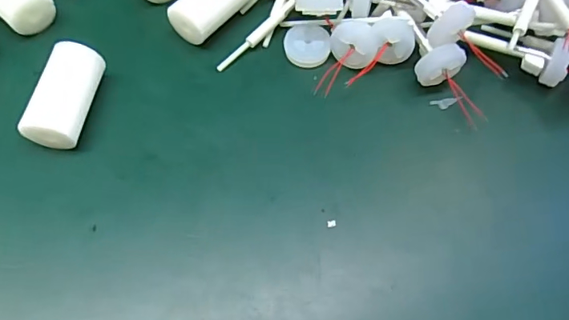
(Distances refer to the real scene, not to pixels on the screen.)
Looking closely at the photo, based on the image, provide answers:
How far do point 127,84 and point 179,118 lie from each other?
0.03 metres

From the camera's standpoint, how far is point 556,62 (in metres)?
0.21

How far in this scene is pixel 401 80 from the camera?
21.5 centimetres

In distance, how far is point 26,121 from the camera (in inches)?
7.19

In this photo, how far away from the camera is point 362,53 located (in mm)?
210

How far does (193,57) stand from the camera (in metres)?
0.22

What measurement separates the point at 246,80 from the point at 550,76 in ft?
0.43

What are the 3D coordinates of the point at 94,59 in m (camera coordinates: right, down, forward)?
(-0.078, -0.041, 0.199)

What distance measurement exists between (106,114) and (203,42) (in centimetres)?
5.4

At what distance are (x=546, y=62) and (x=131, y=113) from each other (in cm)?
17.8

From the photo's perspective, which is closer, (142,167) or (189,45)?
(142,167)

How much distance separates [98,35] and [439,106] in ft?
0.52

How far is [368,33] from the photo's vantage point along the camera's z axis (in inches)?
8.20

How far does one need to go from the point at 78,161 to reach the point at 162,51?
0.205 ft

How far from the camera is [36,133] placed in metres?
0.18

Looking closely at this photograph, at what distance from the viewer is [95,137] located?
0.20 m

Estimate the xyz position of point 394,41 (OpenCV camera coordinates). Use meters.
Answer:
(0.048, -0.051, 0.209)

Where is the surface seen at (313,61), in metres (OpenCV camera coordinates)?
(0.013, -0.045, 0.218)

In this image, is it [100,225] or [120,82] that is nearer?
[100,225]

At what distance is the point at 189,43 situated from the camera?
0.730ft

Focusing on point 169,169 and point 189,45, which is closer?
point 169,169
